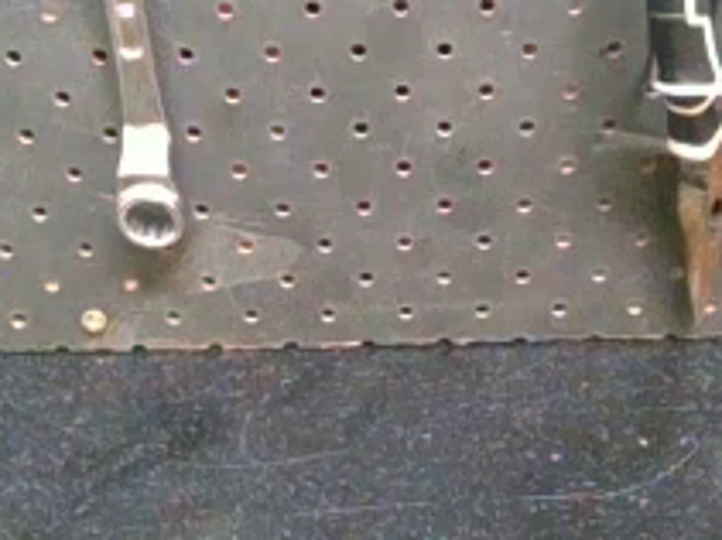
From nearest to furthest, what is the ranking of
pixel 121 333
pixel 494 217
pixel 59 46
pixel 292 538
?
pixel 292 538
pixel 59 46
pixel 494 217
pixel 121 333

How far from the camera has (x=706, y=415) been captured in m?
0.345

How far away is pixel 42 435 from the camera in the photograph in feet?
1.153

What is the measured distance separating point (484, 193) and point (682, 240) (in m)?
0.069

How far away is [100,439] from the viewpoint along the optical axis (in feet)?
1.144

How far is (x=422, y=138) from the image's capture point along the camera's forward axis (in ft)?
1.139

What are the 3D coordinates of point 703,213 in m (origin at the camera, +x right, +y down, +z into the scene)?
(0.108, -0.018, 0.341)

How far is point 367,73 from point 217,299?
9.4 cm

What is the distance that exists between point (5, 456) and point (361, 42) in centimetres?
16.5

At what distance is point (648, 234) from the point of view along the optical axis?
1.185 ft

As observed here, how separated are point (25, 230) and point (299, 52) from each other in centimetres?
10.9

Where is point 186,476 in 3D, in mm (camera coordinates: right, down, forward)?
(-51, 61, 334)

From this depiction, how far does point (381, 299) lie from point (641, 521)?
11.4 cm

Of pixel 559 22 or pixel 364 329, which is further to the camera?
pixel 364 329

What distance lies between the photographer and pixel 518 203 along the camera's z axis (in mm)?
357

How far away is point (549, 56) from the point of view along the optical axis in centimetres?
33.4

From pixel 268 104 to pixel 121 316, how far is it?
92 millimetres

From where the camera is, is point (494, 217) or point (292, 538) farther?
point (494, 217)

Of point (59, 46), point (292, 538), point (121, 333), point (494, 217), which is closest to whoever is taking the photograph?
point (292, 538)

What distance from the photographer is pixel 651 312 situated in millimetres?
375

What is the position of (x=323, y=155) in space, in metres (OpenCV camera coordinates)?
(-0.011, -0.036, 0.351)

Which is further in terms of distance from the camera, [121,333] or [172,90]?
[121,333]

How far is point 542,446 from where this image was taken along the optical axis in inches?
13.25
